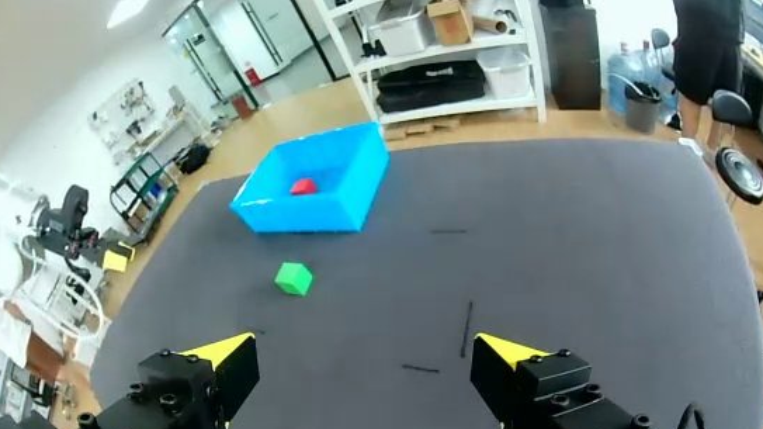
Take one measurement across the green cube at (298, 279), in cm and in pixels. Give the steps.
Physical size ~ 4.7 cm
Opposite edges: (276, 275), (312, 282)
Apparent size = sqrt((312 - 276)**2 + (282 - 275)**2) = 37 px
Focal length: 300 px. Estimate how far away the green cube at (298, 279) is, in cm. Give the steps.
Depth = focal length * physical size / apparent size = 300 * 4.7 / 37 = 38.1 cm
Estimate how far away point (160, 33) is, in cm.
288.3
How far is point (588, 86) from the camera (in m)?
1.309
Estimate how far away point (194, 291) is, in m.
0.466
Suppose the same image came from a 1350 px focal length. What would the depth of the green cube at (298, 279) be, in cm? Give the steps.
Depth = focal length * physical size / apparent size = 1350 * 4.7 / 37 = 171.5 cm
